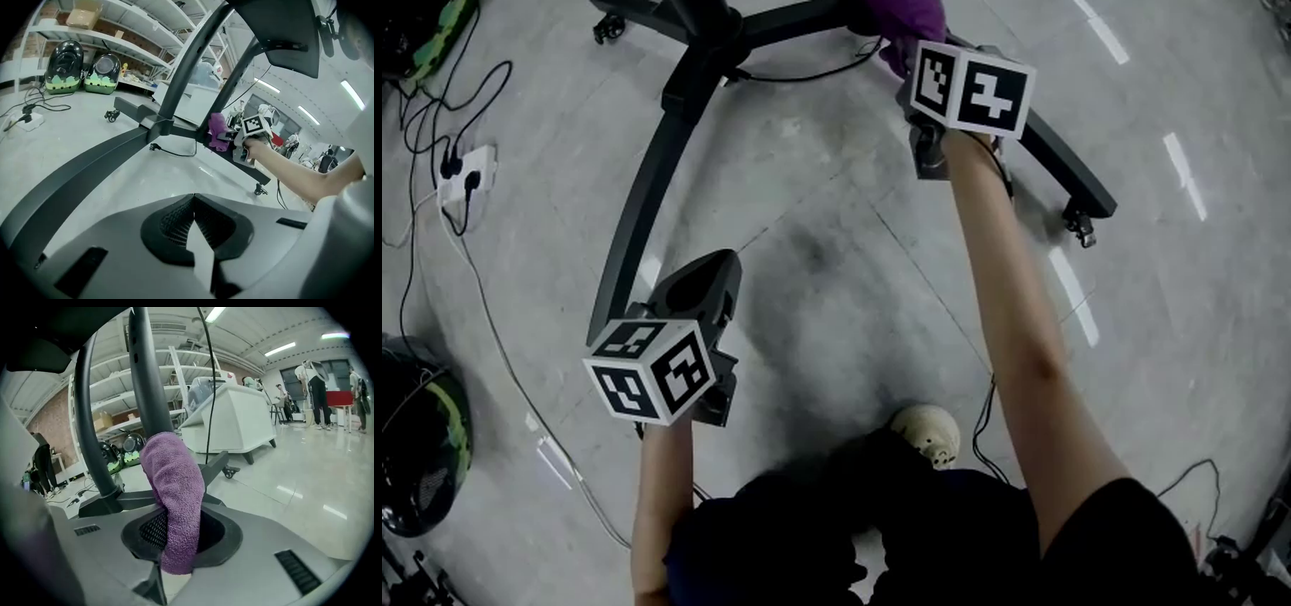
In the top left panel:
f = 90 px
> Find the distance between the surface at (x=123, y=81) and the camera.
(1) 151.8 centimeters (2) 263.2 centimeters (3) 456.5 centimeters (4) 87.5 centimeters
(4) 87.5 centimeters
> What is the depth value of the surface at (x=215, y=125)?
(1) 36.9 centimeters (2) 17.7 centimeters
(1) 36.9 centimeters
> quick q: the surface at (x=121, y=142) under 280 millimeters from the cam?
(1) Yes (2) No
(1) Yes
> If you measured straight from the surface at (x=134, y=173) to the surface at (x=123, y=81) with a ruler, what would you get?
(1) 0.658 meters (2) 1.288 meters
(2) 1.288 meters
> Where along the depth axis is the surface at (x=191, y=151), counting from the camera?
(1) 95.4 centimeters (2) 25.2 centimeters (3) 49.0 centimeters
(3) 49.0 centimeters
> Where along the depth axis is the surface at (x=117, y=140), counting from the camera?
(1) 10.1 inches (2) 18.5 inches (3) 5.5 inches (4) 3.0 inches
(3) 5.5 inches
